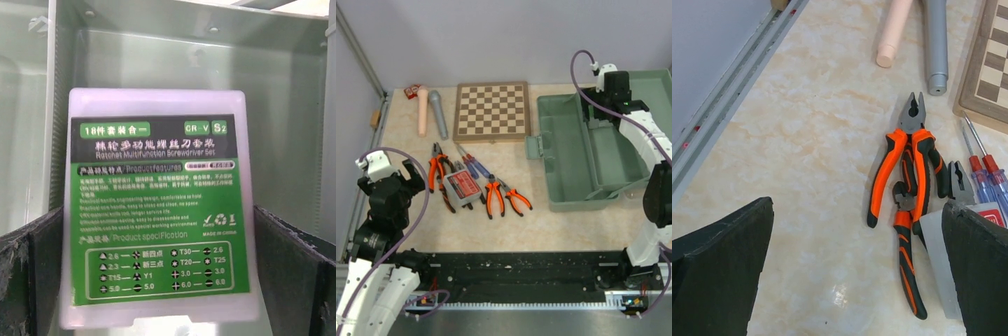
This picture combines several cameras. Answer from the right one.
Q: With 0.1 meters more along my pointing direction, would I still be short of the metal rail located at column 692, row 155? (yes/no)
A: yes
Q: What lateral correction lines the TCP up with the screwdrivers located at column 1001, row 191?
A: 18.9 centimeters to the right
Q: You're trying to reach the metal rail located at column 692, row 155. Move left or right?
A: left
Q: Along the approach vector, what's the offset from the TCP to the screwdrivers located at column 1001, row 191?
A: 14.7 centimeters
